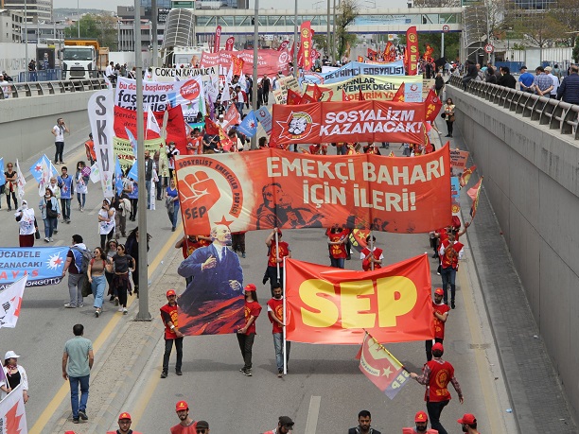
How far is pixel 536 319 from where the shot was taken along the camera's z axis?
19.1m

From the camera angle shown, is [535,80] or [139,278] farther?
[535,80]

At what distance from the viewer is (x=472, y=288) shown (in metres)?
22.1

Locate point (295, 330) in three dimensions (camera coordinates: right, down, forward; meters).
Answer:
(0.09, 1.66, 16.34)

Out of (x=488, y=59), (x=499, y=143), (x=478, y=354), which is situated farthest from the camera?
(x=488, y=59)

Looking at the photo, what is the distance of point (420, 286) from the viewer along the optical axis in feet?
53.2

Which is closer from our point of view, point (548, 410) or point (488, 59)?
point (548, 410)

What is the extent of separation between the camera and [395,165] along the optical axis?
18138mm

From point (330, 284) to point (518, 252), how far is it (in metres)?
7.10

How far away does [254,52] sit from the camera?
39.1m

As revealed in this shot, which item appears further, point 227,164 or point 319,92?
point 319,92

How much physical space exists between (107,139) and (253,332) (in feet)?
26.1

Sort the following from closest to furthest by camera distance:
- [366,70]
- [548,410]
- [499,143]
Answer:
[548,410] < [499,143] < [366,70]

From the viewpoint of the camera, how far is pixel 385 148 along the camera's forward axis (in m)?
40.8

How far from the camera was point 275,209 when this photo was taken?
60.5ft

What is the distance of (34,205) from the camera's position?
3062 centimetres

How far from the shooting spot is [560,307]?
16.3m

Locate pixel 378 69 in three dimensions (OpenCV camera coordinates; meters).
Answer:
(3.49, -5.76, 43.65)

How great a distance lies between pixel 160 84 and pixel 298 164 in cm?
1364

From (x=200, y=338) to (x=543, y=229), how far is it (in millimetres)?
6059

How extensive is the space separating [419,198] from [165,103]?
13670 millimetres

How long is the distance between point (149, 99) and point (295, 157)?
12.6 metres

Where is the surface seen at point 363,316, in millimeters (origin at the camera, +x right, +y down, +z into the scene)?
(1078, 1441, 16227)
